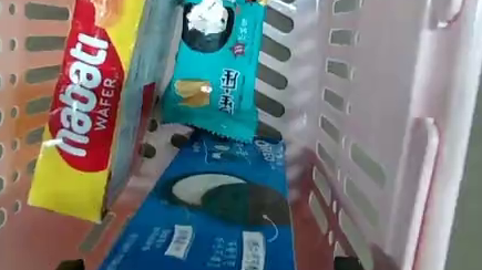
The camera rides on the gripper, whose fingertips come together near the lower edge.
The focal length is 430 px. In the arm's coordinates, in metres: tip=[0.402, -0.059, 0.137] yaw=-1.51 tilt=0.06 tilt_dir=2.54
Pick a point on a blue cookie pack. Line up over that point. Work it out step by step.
Blue cookie pack: pixel (197, 265)
Going straight down, the gripper lands at: (214, 261)
Error right in the picture ~ -0.002 m
Error up in the picture ~ 0.013 m
Picture right, in the arm's axes = (cos(yaw), sin(yaw)) = (cos(-1.51), sin(-1.51)) = (0.061, -0.998)
Picture up, in the arm's axes = (-sin(yaw), cos(yaw)) = (0.998, 0.061)
Move = error right * picture right + error up * picture up = -0.002 * (0.061, -0.998) + 0.013 * (0.998, 0.061) = (0.013, 0.003) m
Target = tip + move = (0.402, -0.059) + (0.013, 0.003) = (0.415, -0.056) m
Distance to move = sqrt(0.013**2 + 0.003**2) = 0.013 m
Lined up before moving (within 0.02 m)? 0.013 < 0.02, so yes
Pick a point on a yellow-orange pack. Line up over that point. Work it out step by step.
Yellow-orange pack: pixel (108, 54)
Going straight down, the gripper lands at: (214, 261)
Error right in the picture ~ -0.047 m
Error up in the picture ~ 0.074 m
Picture right, in the arm's axes = (cos(yaw), sin(yaw)) = (cos(-1.51), sin(-1.51)) = (0.061, -0.998)
Picture up, in the arm's axes = (-sin(yaw), cos(yaw)) = (0.998, 0.061)
Move = error right * picture right + error up * picture up = -0.047 * (0.061, -0.998) + 0.074 * (0.998, 0.061) = (0.071, 0.051) m
Target = tip + move = (0.402, -0.059) + (0.071, 0.051) = (0.473, -0.008) m
Distance to move = sqrt(0.071**2 + 0.051**2) = 0.087 m
Lined up before moving (within 0.02 m)? 0.087 >= 0.02, so no
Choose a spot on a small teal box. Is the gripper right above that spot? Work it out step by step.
Small teal box: pixel (222, 20)
Going straight down, the gripper lands at: (214, 261)
Error right in the picture ~ -0.004 m
Error up in the picture ~ 0.090 m
Picture right, in the arm's axes = (cos(yaw), sin(yaw)) = (cos(-1.51), sin(-1.51)) = (0.061, -0.998)
Picture up, in the arm's axes = (-sin(yaw), cos(yaw)) = (0.998, 0.061)
Move = error right * picture right + error up * picture up = -0.004 * (0.061, -0.998) + 0.090 * (0.998, 0.061) = (0.090, 0.009) m
Target = tip + move = (0.402, -0.059) + (0.090, 0.009) = (0.492, -0.050) m
Distance to move = sqrt(0.090**2 + 0.009**2) = 0.090 m
Lined up (within 0.02 m)? 0.090 >= 0.02, so no
